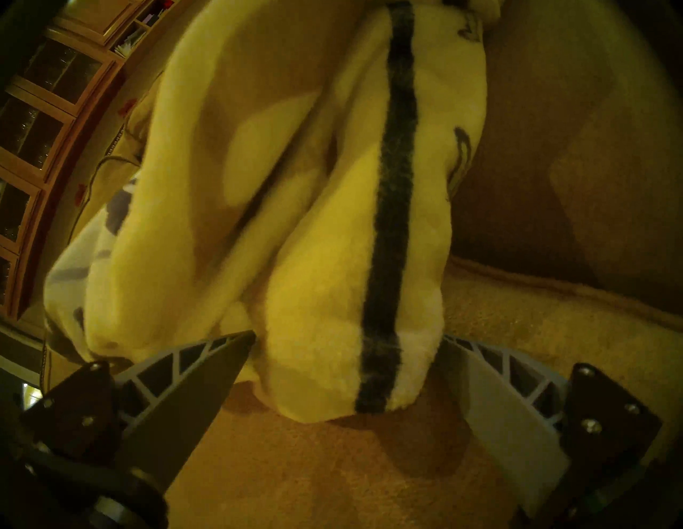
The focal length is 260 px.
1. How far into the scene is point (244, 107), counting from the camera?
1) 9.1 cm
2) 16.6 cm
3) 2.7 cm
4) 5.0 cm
1) 9.1 cm
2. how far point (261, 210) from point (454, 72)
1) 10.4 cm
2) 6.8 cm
1) 10.4 cm
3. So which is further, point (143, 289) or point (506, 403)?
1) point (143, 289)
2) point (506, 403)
1) point (143, 289)
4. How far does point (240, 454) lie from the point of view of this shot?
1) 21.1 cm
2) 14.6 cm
2) 14.6 cm
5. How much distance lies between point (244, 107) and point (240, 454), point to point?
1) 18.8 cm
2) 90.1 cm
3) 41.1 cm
1) 18.8 cm
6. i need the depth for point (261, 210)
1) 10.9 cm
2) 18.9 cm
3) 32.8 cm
1) 10.9 cm
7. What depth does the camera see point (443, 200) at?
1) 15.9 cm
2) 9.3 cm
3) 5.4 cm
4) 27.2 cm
2) 9.3 cm
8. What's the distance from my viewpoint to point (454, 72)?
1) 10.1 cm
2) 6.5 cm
1) 10.1 cm
